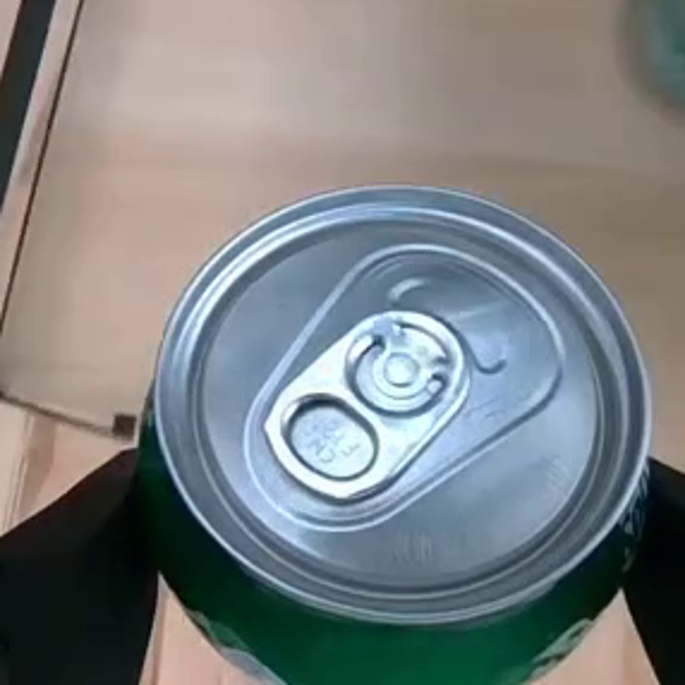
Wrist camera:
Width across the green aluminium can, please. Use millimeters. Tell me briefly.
Looks like 60 millimeters.
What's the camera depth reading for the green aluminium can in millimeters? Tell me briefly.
About 81 millimeters.
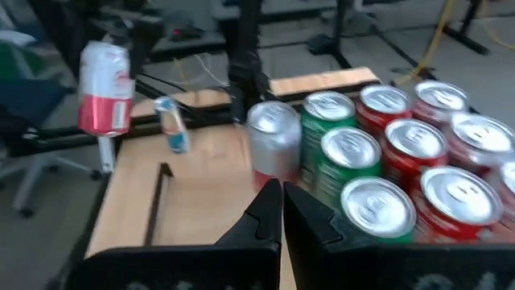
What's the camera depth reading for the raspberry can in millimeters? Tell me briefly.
About 340 millimeters.
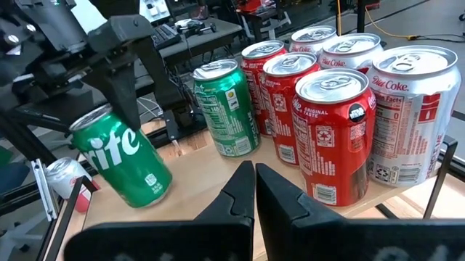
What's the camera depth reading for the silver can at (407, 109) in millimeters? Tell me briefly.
About 178 millimeters.
